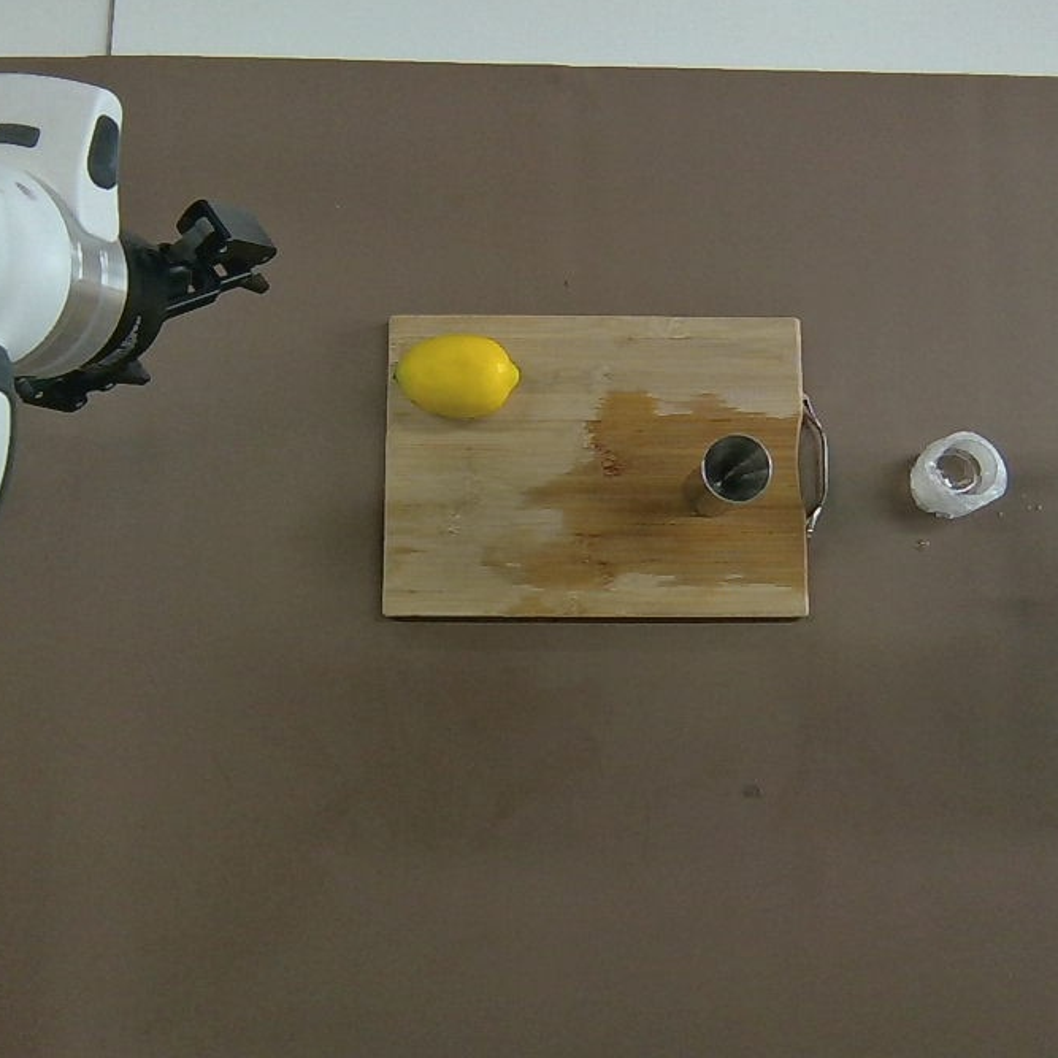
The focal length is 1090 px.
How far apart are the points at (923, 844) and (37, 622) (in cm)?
71.6
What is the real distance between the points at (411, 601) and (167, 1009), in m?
0.355
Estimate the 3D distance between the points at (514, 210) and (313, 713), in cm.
44.6
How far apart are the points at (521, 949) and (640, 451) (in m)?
0.394
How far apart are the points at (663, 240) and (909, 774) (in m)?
0.475
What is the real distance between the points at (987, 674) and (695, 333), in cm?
35.7
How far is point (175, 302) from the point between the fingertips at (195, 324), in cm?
8.9
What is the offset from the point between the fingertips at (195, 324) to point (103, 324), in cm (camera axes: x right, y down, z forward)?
1.9, 2.7, -18.1
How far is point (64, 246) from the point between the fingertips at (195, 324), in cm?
22.4
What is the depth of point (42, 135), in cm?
47.6
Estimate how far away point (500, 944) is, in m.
0.829
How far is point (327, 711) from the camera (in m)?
0.854
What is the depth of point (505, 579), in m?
0.853
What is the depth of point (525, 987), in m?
0.825
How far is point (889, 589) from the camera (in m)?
0.874
